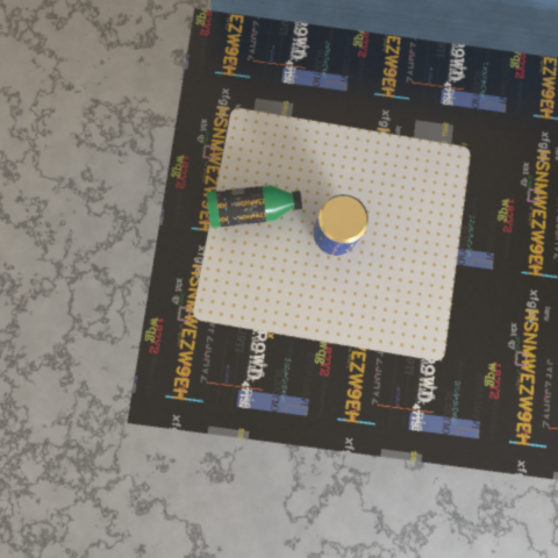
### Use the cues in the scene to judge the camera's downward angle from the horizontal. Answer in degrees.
81

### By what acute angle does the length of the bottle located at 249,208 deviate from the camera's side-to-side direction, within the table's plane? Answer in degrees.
7

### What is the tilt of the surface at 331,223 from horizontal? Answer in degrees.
0

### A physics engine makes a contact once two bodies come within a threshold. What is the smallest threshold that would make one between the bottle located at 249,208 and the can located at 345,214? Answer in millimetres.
29

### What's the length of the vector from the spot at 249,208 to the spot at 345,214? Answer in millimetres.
155

